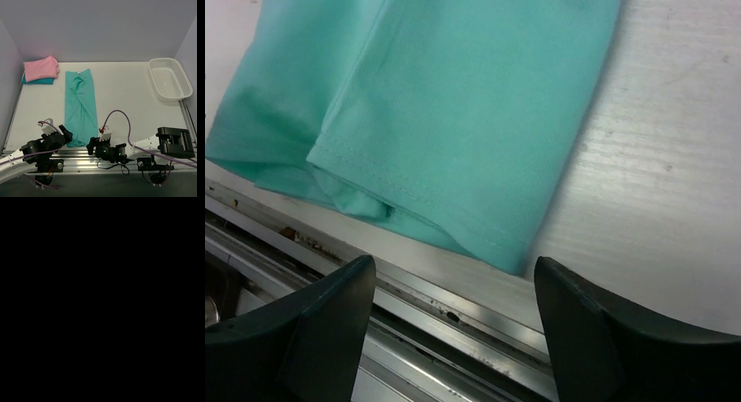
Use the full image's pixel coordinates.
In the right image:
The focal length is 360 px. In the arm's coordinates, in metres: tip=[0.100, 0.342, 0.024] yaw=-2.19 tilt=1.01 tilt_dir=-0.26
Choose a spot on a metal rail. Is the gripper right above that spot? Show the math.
Metal rail: at (441, 334)
Spot straight below the gripper: (463, 257)
Error right in the picture ≈ -0.018 m
Error up in the picture ≈ -0.040 m
Picture right, in the arm's axes = (cos(yaw), sin(yaw)) = (cos(-2.19), sin(-2.19)) = (-0.580, -0.814)
Picture up, in the arm's axes = (-sin(yaw), cos(yaw)) = (0.814, -0.580)
Move = error right × picture right + error up × picture up = -0.018 × (-0.580, -0.814) + (-0.040) × (0.814, -0.580) = (-0.022, 0.038) m
New position = tip + move = (0.100, 0.342) + (-0.022, 0.038) = (0.078, 0.380) m
Distance to move = √((-0.022)² + 0.038²) = 0.044 m
Lined up (within 0.02 m)? 0.044 ≥ 0.02, so no
